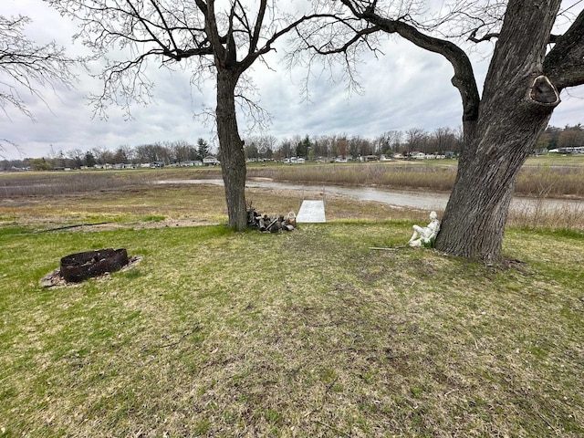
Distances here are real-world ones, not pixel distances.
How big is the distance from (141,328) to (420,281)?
3.08m

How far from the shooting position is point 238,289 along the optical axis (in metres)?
2.93

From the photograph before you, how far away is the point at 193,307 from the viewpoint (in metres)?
2.57

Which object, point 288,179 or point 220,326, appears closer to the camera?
point 220,326

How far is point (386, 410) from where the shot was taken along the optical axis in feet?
4.65

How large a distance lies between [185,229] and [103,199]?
2068 cm

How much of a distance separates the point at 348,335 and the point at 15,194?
118 ft

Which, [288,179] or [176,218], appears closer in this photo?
[176,218]

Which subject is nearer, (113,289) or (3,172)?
(113,289)

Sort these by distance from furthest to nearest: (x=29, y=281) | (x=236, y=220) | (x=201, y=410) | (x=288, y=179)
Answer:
(x=288, y=179) > (x=236, y=220) > (x=29, y=281) > (x=201, y=410)

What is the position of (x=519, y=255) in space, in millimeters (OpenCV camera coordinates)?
(3589, 568, 3805)

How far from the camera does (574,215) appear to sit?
6.84 metres

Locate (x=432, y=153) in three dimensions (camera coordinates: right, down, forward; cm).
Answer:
(4022, -1874, 6931)

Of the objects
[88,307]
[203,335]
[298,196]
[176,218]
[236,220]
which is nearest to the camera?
[203,335]

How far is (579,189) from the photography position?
584 inches

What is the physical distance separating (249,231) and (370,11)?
4701 mm

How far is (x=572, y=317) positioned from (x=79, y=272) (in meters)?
5.57

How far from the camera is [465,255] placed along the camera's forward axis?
11.4 ft

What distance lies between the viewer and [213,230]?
5613 mm

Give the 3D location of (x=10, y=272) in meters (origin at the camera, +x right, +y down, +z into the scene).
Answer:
(-4.17, 0.79, 3.58)

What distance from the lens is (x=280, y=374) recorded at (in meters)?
1.68

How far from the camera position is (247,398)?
1510mm

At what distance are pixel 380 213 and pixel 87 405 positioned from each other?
44.1 feet
